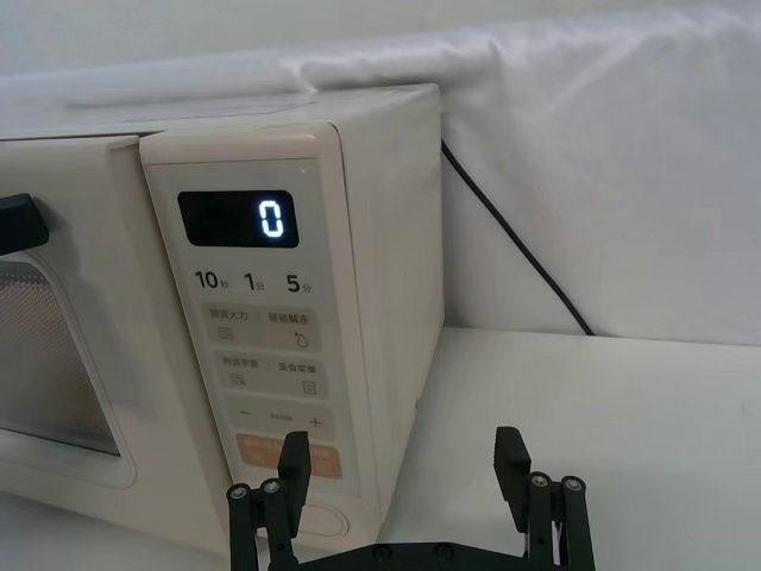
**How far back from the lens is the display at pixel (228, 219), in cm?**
19.0

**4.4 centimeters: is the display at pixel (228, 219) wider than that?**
no

